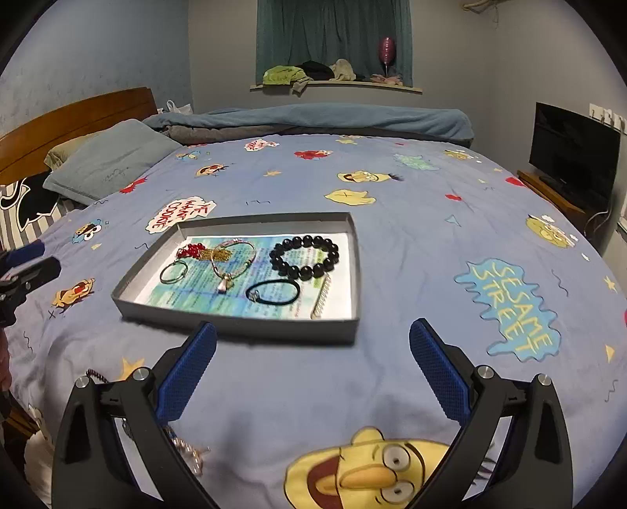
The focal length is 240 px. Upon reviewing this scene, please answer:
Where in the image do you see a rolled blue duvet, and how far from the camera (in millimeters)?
(333, 118), 1039 millimeters

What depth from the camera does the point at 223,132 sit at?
1073mm

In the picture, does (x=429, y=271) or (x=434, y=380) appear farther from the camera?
(x=429, y=271)

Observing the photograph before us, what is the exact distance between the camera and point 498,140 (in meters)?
1.436

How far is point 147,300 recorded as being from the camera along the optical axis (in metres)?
0.265

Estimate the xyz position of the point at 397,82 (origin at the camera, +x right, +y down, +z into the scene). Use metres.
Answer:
(0.845, -1.693, 1.778)

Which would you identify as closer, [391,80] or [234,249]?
[234,249]

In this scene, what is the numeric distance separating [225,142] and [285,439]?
1211mm

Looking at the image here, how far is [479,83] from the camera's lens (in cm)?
147.1

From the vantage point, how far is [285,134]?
110.1 cm

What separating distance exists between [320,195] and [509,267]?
37.2cm

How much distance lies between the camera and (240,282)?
0.286m

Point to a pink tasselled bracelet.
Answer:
(222, 287)

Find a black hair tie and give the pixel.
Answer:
[252,296]

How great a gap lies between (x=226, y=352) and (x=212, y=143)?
1.205 meters

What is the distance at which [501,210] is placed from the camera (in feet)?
1.315

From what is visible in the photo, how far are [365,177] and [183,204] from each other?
0.438 metres

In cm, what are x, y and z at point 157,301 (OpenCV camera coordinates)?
(-19.7, 5.8, 26.2)

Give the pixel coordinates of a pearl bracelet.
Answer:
[188, 450]

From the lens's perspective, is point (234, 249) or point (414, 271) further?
point (234, 249)

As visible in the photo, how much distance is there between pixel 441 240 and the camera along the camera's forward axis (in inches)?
12.71

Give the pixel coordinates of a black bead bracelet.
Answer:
(304, 273)

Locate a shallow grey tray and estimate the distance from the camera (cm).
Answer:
(235,328), 20.7 cm
